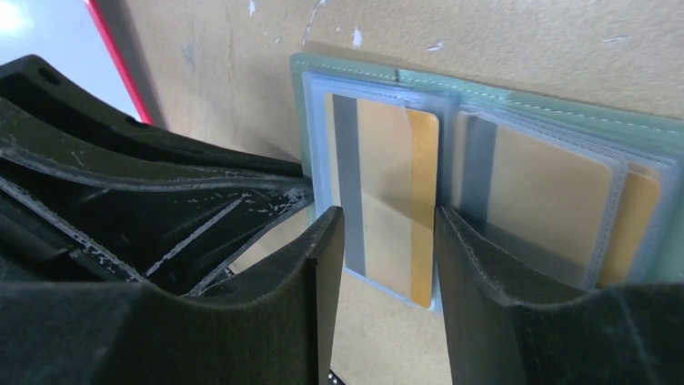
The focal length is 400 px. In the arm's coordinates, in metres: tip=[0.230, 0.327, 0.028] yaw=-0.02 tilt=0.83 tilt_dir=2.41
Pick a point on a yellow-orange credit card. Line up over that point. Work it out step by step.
Yellow-orange credit card: pixel (386, 180)
Spot straight below the gripper: (406, 203)
Offset right in the picture ≈ -0.009 m
Offset up in the picture ≈ 0.008 m
Picture right, in the arm's axes = (cos(yaw), sin(yaw)) = (cos(-0.02), sin(-0.02)) = (1.000, -0.020)
Picture up, in the arm's axes = (-sin(yaw), cos(yaw)) = (0.020, 1.000)
Move = offset right · picture right + offset up · picture up = -0.009 · (1.000, -0.020) + 0.008 · (0.020, 1.000) = (-0.009, 0.008) m
Target = tip + move = (0.230, 0.327) + (-0.009, 0.008) = (0.221, 0.335) m
Distance to move = √((-0.009)² + 0.008²) = 0.012 m
Lined up before moving (within 0.02 m)? 0.012 < 0.02, so yes
